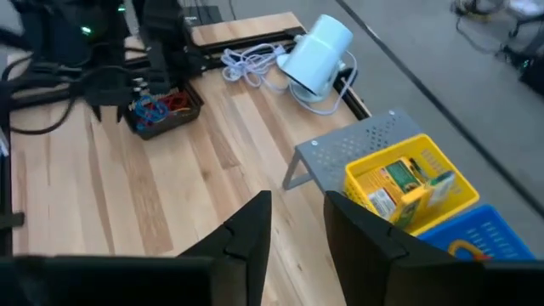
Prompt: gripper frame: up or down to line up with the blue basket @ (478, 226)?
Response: down

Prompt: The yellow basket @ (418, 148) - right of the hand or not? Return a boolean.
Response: true

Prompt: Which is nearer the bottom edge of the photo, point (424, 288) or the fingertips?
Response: point (424, 288)

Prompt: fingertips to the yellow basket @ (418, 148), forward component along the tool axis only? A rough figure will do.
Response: 29cm

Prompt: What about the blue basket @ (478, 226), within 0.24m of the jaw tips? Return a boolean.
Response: false

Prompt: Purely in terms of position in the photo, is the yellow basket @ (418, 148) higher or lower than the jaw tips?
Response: higher

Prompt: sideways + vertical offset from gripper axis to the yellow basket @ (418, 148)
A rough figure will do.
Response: 21cm to the right; 8cm down

